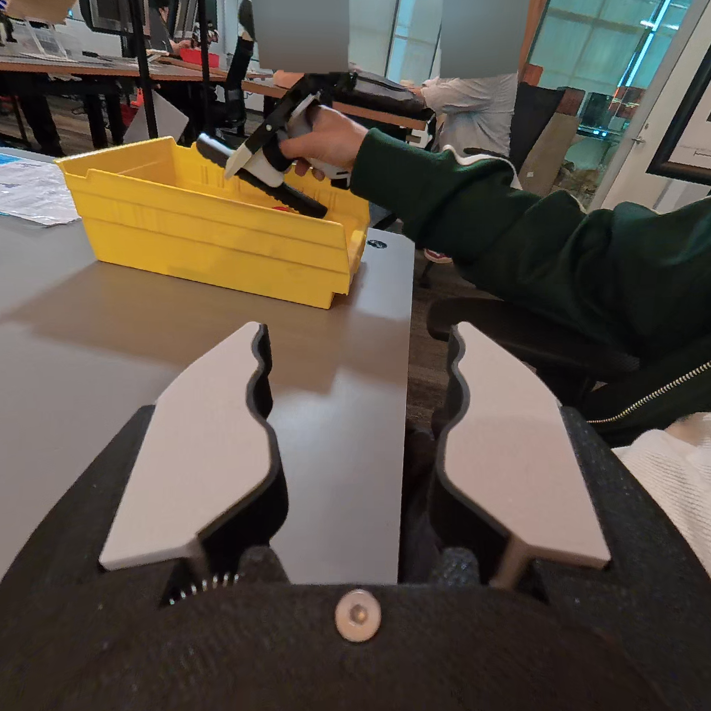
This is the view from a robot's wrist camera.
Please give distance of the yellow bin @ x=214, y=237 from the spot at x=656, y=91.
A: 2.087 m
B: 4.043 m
B
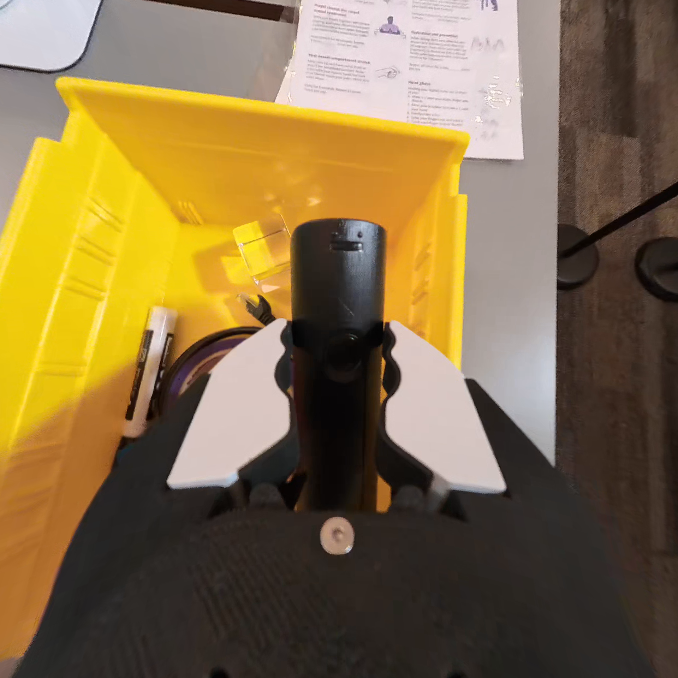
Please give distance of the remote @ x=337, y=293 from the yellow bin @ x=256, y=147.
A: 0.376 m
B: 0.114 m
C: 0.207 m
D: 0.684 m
B
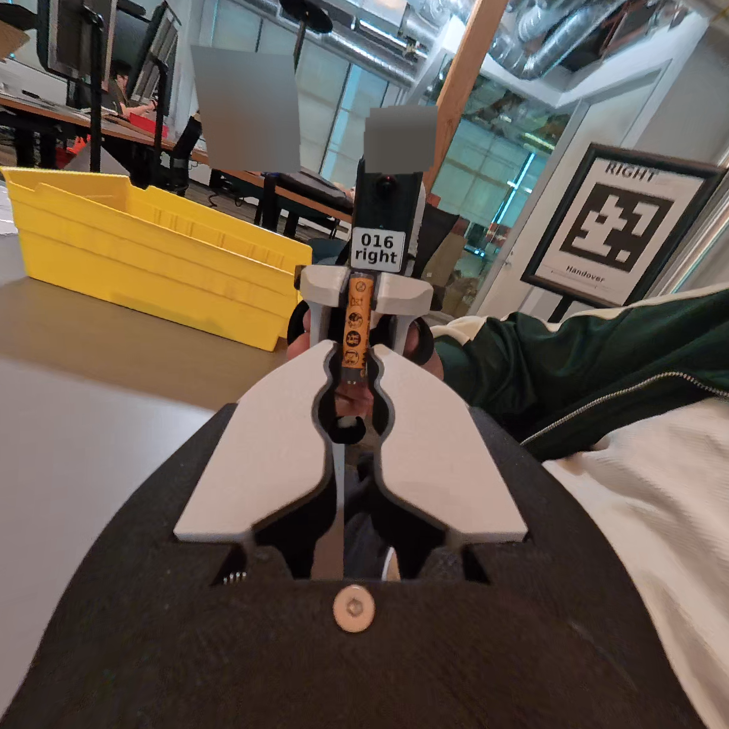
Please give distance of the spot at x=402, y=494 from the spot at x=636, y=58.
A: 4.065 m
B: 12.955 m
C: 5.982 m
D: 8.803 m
A
